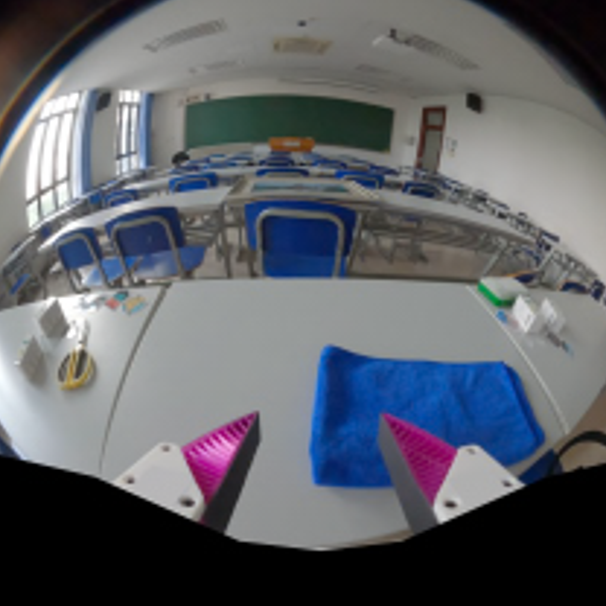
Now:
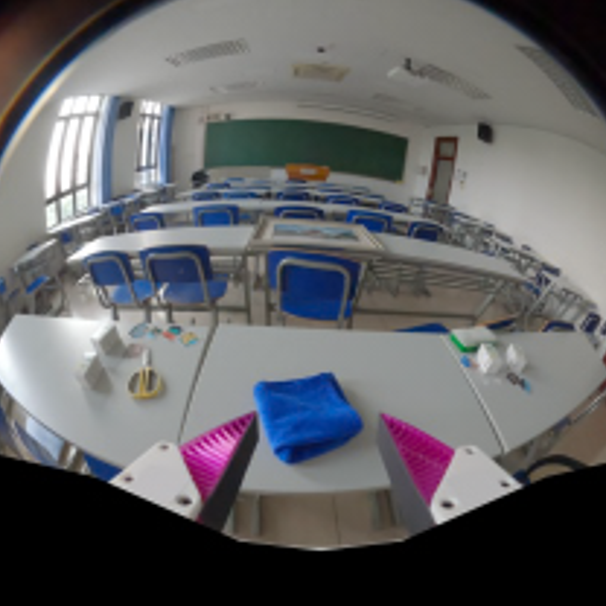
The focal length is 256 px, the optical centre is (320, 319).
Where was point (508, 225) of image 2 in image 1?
[502, 193]
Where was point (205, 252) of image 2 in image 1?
[174, 214]
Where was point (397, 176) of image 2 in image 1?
[384, 146]
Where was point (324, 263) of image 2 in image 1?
[312, 212]
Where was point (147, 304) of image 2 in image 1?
[119, 284]
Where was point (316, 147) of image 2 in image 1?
[299, 120]
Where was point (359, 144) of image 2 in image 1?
[344, 115]
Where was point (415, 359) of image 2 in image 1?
[444, 314]
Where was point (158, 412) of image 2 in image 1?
[86, 406]
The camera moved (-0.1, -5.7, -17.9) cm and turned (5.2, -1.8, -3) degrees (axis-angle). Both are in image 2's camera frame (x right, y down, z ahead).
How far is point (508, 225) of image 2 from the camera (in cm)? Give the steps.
Match in image 1: (502, 193)
Lens distortion: too large to triangulate
Depth ≈ 330.7 cm
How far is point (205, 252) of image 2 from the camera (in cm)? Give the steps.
Match in image 1: (174, 214)
Lens distortion: too large to triangulate
Depth ≈ 100.8 cm
